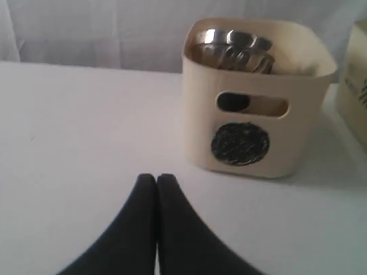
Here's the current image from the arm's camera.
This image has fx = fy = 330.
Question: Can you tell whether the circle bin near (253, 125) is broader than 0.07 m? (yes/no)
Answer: yes

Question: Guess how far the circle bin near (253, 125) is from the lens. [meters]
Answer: 0.377 m

